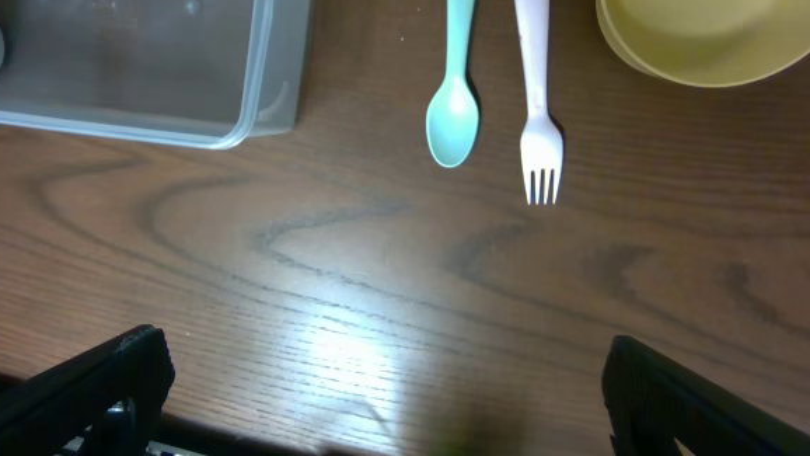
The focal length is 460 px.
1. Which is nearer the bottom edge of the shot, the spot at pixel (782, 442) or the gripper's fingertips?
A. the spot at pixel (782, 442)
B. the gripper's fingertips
A. the spot at pixel (782, 442)
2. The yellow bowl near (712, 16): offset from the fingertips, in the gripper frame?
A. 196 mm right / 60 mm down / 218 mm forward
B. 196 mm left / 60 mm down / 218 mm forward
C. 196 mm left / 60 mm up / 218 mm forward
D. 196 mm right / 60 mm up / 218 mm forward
D. 196 mm right / 60 mm up / 218 mm forward
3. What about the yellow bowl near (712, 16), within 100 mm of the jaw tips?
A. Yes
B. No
B. No
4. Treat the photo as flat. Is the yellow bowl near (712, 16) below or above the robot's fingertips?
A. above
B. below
A. above
